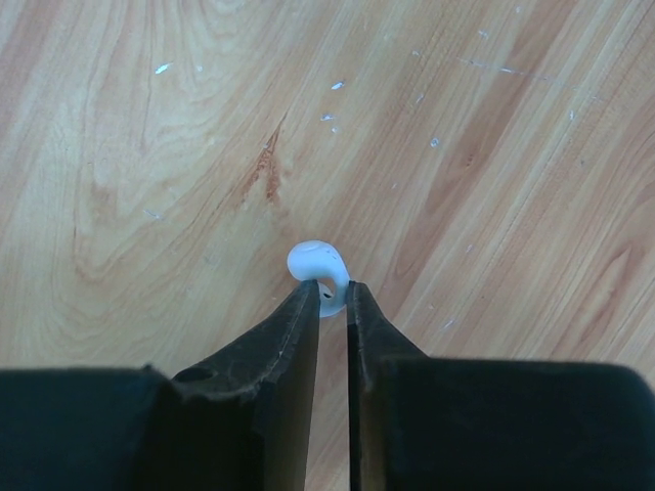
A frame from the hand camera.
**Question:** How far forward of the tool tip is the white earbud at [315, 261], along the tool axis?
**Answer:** 1.0 centimetres

